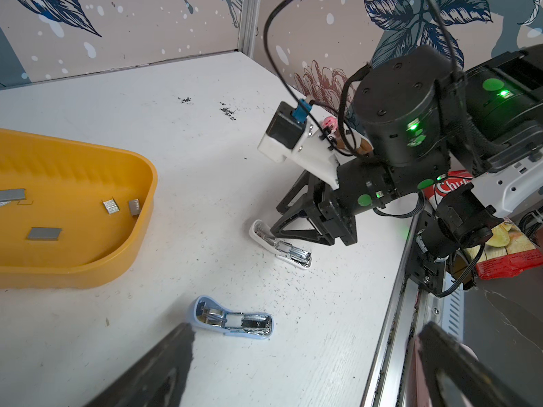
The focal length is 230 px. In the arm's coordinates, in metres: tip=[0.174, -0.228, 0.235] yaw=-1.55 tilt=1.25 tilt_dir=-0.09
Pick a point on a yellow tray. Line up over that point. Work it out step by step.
Yellow tray: pixel (70, 175)
Spot straight below the gripper: (239, 399)
Error right in the image ≈ -0.270 m
Error up in the image ≈ 0.218 m
Image right, in the arm's axes = (cos(yaw), sin(yaw)) = (cos(-1.55), sin(-1.55)) = (0.021, -1.000)
Image up, in the arm's axes = (-sin(yaw), cos(yaw)) = (1.000, 0.021)
Move = error right × image right + error up × image up = -0.270 × (0.021, -1.000) + 0.218 × (1.000, 0.021) = (0.212, 0.275) m
Target = tip + move = (0.174, -0.228) + (0.212, 0.275) = (0.386, 0.047) m
Length of the move = √(0.212² + 0.275²) = 0.347 m
Already lined up (within 0.02 m)? 0.347 ≥ 0.02, so no
